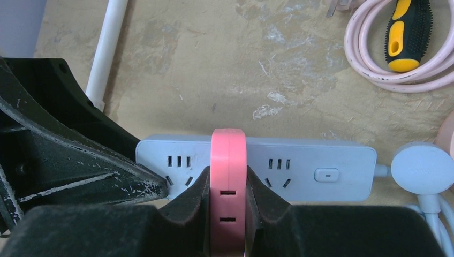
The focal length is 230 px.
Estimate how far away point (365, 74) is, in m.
0.203
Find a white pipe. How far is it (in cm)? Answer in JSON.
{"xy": [99, 72], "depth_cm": 35.3}
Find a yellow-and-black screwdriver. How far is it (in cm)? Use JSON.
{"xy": [409, 30], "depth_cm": 18.1}
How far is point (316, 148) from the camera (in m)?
0.162
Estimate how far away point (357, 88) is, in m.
0.218
